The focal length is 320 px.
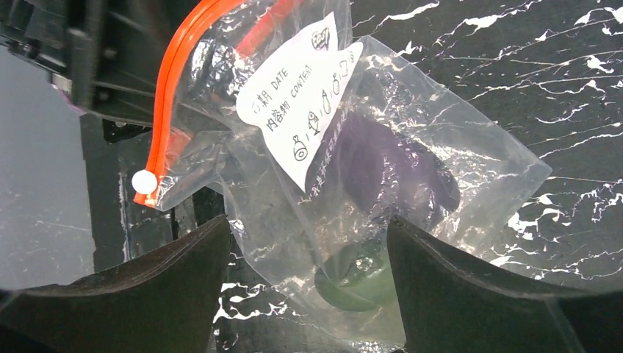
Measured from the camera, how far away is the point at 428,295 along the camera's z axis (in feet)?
0.31

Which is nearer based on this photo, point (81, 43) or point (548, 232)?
point (81, 43)

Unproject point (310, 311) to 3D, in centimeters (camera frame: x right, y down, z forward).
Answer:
(-0.2, 13.0, 31.3)

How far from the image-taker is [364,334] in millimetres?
296

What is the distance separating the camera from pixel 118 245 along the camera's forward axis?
1.279 ft

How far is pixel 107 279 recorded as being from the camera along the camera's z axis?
0.07 meters

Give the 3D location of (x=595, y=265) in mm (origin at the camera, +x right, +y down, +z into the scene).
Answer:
(228, 68, 253)

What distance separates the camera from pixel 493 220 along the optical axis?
10.94 inches

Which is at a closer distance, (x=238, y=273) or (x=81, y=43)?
(x=81, y=43)

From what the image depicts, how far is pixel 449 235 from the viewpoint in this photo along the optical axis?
286 millimetres

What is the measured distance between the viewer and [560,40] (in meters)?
0.28

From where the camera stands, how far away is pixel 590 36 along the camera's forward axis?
0.27 m

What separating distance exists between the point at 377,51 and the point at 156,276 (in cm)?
31.2

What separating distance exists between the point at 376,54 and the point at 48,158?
0.47 meters

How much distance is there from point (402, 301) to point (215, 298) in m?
0.07

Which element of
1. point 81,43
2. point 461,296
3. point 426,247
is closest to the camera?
point 461,296

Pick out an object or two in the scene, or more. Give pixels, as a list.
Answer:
- dark green plastic avocado (353, 283)

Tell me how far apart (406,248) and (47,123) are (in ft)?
1.80
